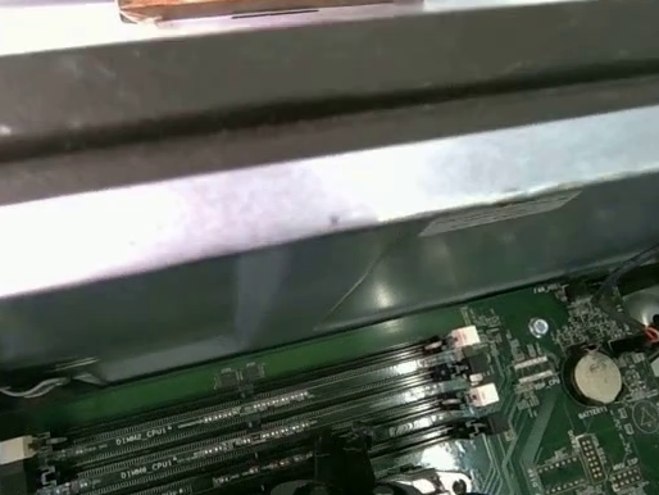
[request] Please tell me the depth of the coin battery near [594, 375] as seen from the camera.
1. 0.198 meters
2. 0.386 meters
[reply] 1
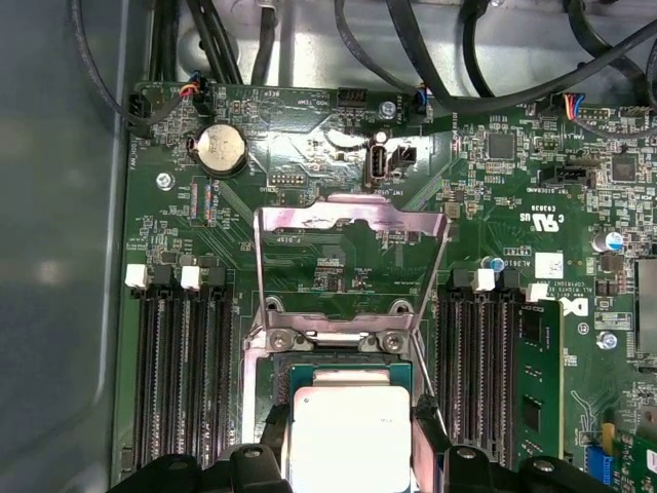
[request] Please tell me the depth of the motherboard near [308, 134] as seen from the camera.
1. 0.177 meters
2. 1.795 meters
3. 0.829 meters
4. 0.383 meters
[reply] 1
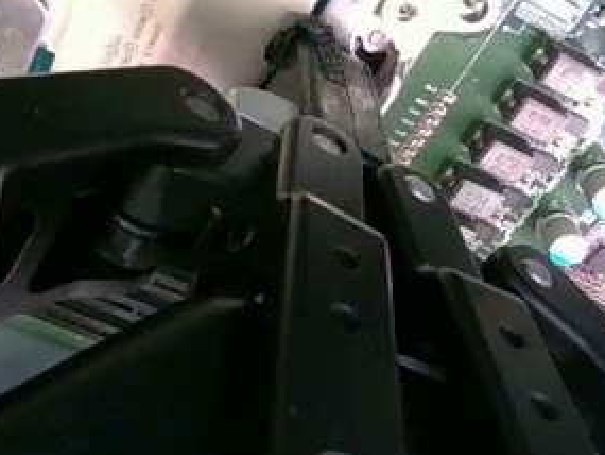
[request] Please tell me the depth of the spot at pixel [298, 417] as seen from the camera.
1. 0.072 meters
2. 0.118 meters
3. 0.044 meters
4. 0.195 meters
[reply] 1
